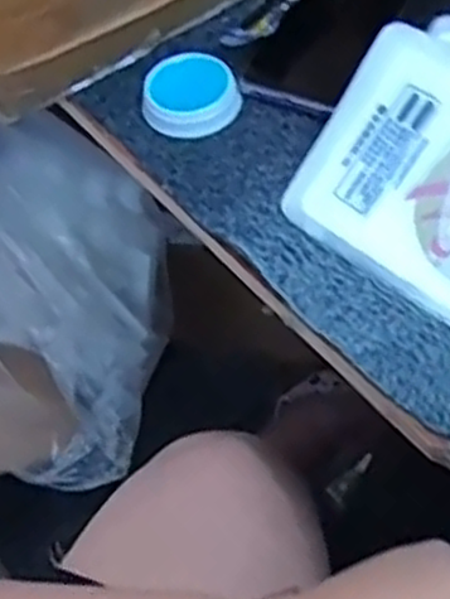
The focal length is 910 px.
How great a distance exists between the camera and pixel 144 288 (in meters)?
0.897

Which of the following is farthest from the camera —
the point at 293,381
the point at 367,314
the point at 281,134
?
the point at 293,381

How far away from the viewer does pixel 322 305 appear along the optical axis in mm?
501

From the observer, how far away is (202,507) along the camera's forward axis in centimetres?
57.3

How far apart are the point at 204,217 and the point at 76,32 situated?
14.8 centimetres

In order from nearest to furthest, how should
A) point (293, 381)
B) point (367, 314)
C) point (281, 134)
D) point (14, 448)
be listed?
1. point (367, 314)
2. point (281, 134)
3. point (14, 448)
4. point (293, 381)

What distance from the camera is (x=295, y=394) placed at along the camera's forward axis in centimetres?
107.2

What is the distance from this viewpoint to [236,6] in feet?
2.087

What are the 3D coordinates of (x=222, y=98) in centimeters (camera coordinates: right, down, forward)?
(-0.1, -12.7, 57.8)

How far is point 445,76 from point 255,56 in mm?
140

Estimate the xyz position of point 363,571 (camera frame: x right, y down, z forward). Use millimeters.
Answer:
(53, 104, 349)

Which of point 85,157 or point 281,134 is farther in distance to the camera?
point 85,157

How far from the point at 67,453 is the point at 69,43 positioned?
15.41 inches

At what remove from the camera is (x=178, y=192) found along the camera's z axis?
1.833ft

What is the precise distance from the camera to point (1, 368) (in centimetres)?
83.6

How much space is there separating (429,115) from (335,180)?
64mm

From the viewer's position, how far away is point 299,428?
1022 millimetres

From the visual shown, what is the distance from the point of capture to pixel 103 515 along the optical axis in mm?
605

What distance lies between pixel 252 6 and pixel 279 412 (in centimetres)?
54.7

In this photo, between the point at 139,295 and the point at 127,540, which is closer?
the point at 127,540

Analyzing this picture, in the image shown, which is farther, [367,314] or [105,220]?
[105,220]

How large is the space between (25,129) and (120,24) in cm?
27.0

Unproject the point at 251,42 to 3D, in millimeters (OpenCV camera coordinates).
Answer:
(18, -169, 596)
